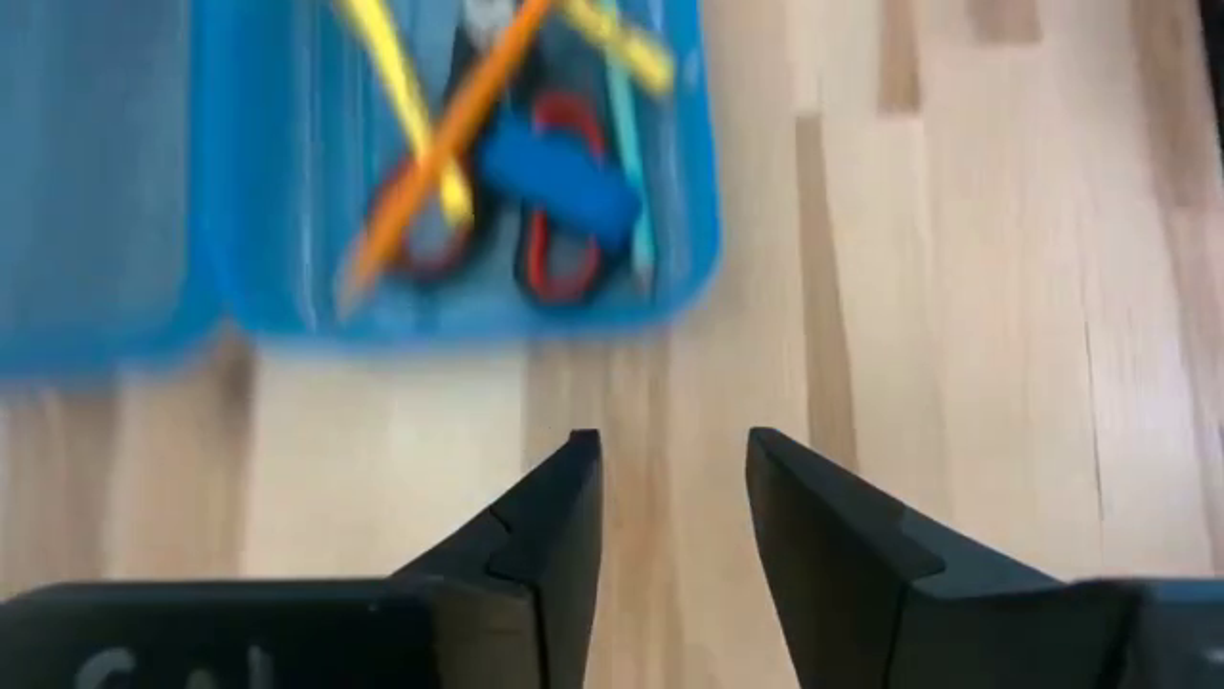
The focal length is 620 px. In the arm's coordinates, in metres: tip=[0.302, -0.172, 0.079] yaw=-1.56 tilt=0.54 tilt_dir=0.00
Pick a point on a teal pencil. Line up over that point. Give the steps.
Teal pencil: pixel (643, 249)
Going straight down, the gripper lands at: (648, 463)
Error right in the picture ≈ -0.001 m
Error up in the picture ≈ 0.069 m
Picture right, in the arm's axes = (cos(yaw), sin(yaw)) = (cos(-1.56), sin(-1.56)) = (0.011, -1.000)
Picture up, in the arm's axes = (-sin(yaw), cos(yaw)) = (1.000, 0.011)
Move = error right × picture right + error up × picture up = -0.001 × (0.011, -1.000) + 0.069 × (1.000, 0.011) = (0.069, 0.002) m
New position = tip + move = (0.302, -0.172) + (0.069, 0.002) = (0.371, -0.170) m
Distance to move = √(0.069² + 0.002²) = 0.069 m
Lined up before moving (within 0.02 m)? 0.069 ≥ 0.02, so no
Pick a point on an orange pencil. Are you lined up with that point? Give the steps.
Orange pencil: pixel (479, 94)
Going straight down, the gripper lands at: (648, 463)
Error right in the picture ≈ -0.054 m
Error up in the picture ≈ 0.115 m
Picture right, in the arm's axes = (cos(yaw), sin(yaw)) = (cos(-1.56), sin(-1.56)) = (0.011, -1.000)
Picture up, in the arm's axes = (-sin(yaw), cos(yaw)) = (1.000, 0.011)
Move = error right × picture right + error up × picture up = -0.054 × (0.011, -1.000) + 0.115 × (1.000, 0.011) = (0.114, 0.055) m
New position = tip + move = (0.302, -0.172) + (0.114, 0.055) = (0.416, -0.117) m
Distance to move = √(0.114² + 0.055²) = 0.127 m
Lined up (within 0.02 m)? 0.127 ≥ 0.02, so no
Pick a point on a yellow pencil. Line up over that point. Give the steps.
Yellow pencil: pixel (402, 69)
Going straight down, the gripper lands at: (648, 463)
Error right in the picture ≈ -0.077 m
Error up in the picture ≈ 0.122 m
Picture right, in the arm's axes = (cos(yaw), sin(yaw)) = (cos(-1.56), sin(-1.56)) = (0.011, -1.000)
Picture up, in the arm's axes = (-sin(yaw), cos(yaw)) = (1.000, 0.011)
Move = error right × picture right + error up × picture up = -0.077 × (0.011, -1.000) + 0.122 × (1.000, 0.011) = (0.121, 0.078) m
New position = tip + move = (0.302, -0.172) + (0.121, 0.078) = (0.423, -0.094) m
Distance to move = √(0.121² + 0.078²) = 0.144 m
Lined up before moving (within 0.02 m)? 0.144 ≥ 0.02, so no
